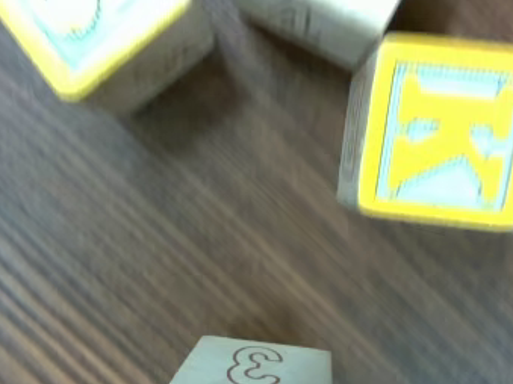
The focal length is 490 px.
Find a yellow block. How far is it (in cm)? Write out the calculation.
Position in the image: (451, 96)
Endpoints: (435, 222), (458, 39)
Apparent size = sqrt((458 - 435)**2 + (222 - 39)**2) = 184 px
Real size ~ 3.1 cm
Depth = focal length * real size / apparent size = 490 * 3.1 / 184 = 8.3 cm
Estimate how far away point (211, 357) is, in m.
0.101
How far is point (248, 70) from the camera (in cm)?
11.3
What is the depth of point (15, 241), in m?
0.123
